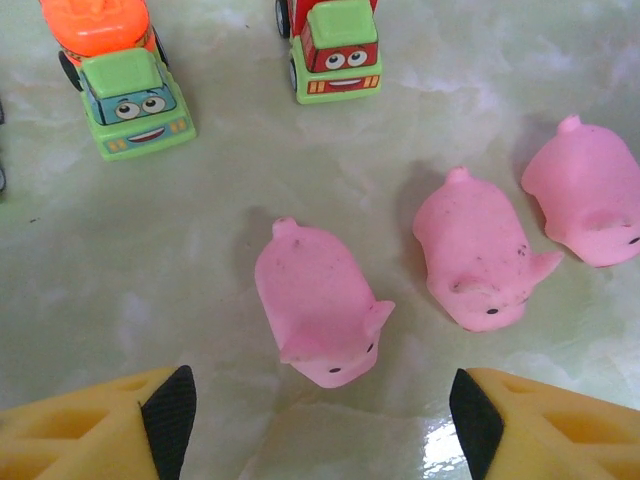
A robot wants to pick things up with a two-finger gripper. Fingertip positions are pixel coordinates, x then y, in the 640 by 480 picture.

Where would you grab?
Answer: [[240, 359], [381, 250]]

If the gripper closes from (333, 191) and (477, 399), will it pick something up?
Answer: No

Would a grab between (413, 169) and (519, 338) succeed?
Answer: Yes

